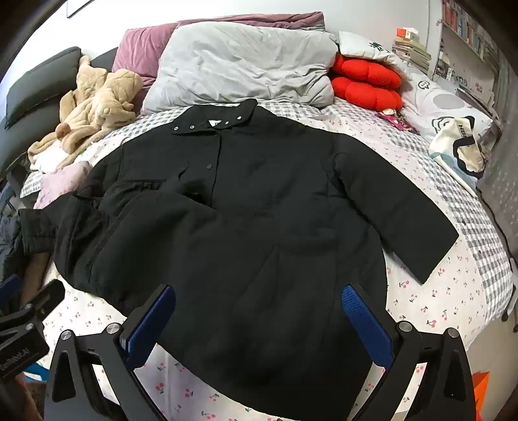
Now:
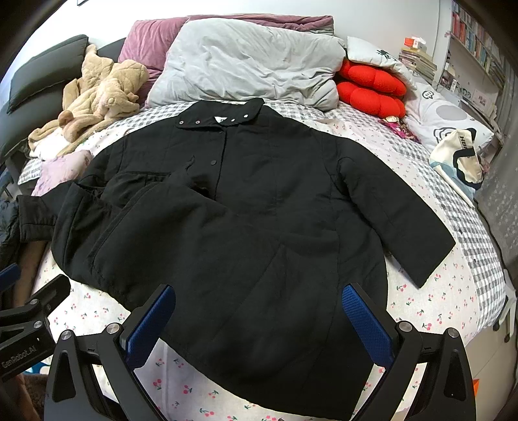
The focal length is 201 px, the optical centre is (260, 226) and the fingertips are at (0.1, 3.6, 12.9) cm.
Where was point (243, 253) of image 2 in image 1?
[233, 257]
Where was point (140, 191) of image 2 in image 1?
[132, 200]
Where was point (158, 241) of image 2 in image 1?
[150, 248]
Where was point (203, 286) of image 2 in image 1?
[194, 293]
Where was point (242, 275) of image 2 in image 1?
[232, 278]
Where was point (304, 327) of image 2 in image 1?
[299, 329]
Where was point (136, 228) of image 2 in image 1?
[128, 237]
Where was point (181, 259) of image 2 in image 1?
[172, 265]
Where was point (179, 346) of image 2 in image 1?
[175, 351]
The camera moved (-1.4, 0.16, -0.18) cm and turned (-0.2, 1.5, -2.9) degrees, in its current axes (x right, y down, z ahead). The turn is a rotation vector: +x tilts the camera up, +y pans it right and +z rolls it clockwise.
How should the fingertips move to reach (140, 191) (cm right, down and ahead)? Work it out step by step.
Match in image 1: (132, 200)
Lens distortion: too large to triangulate
Estimated depth: about 15.8 cm
Right of the camera: about -10.9 cm
Down from the camera: about -3.2 cm
From the fingertips = (right, down, depth) - fingertips = (-10.9, -3.2, 15.8) - (0.1, 3.6, 12.9) = (-11.0, -6.8, 2.9) cm
Would the fingertips close on that exact spot? no
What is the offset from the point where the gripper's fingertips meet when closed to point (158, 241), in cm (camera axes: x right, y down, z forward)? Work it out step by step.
Match in image 1: (150, 248)
Lens distortion: too large to triangulate
Estimated depth: about 15.5 cm
Right of the camera: about -8.7 cm
Down from the camera: about 1.2 cm
From the fingertips = (right, down, depth) - fingertips = (-8.7, 1.2, 15.5) - (0.1, 3.6, 12.9) = (-8.8, -2.4, 2.6) cm
Would the fingertips close on that exact spot? no
